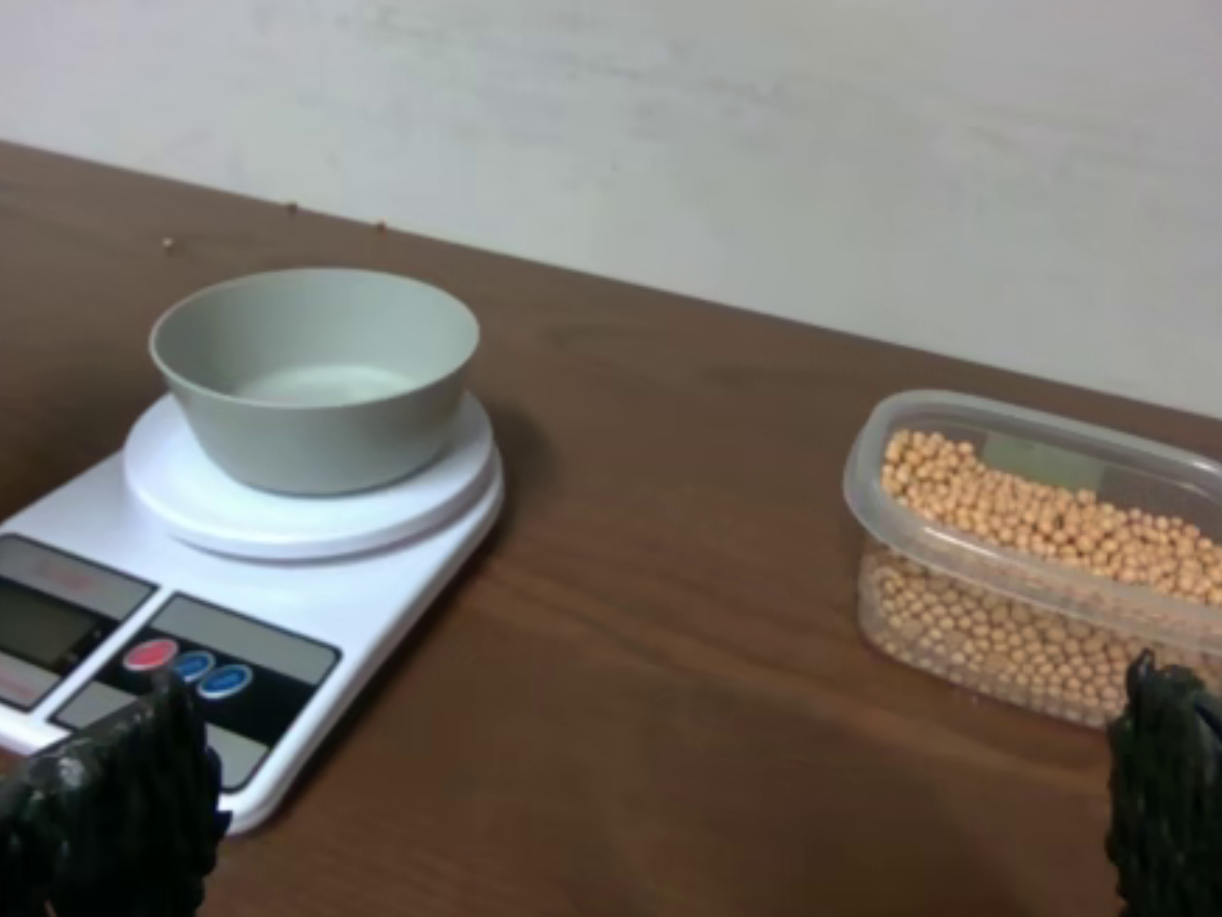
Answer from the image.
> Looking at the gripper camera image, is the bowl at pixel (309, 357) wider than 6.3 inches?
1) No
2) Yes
1)
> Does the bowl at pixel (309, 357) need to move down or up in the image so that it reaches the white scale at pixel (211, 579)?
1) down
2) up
1)
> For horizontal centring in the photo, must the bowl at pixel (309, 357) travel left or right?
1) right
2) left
1)
